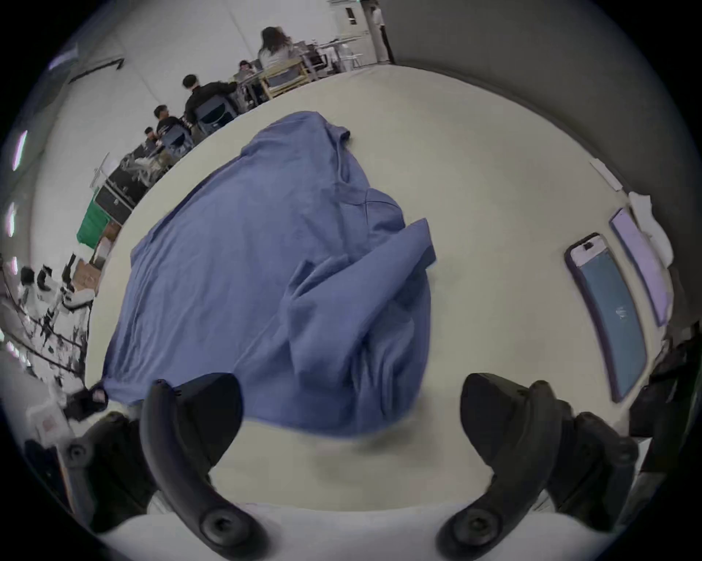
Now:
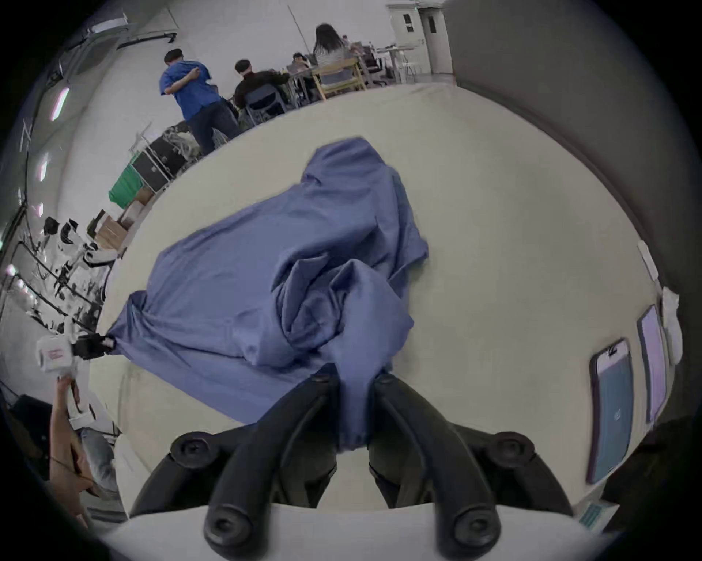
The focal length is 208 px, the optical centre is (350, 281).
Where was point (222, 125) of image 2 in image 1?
[177, 145]
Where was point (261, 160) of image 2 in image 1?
[214, 161]
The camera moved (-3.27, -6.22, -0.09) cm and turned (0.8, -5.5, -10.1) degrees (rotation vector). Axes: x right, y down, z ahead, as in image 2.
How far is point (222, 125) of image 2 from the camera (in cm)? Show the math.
Same point in image 1: (177, 145)
Lens distortion: too large to triangulate
Depth by eye ~ 217.7 cm
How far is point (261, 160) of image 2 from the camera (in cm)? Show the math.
Same point in image 1: (214, 161)
Lens distortion: too large to triangulate
Depth by eye ~ 52.5 cm
